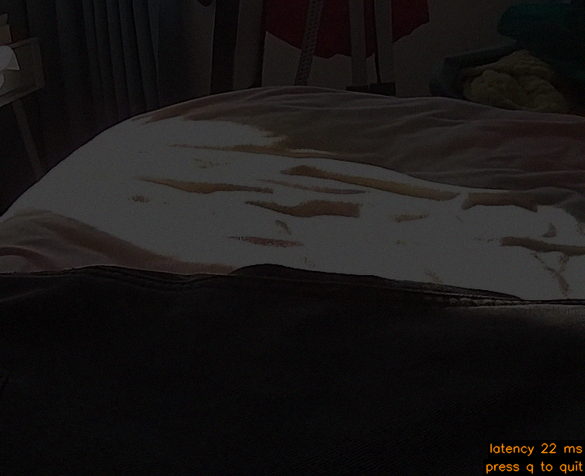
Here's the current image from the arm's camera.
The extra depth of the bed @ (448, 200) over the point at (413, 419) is 0.265 metres.
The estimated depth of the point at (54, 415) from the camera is 0.208 metres.
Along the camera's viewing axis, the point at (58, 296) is 0.271 metres out.
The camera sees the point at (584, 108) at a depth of 1.405 metres.
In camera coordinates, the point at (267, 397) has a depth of 0.224 metres.
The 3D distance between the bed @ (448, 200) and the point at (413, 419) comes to 0.291 metres.
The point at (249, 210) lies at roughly 0.459 metres from the camera.
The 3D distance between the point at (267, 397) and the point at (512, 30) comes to 1.508 metres.
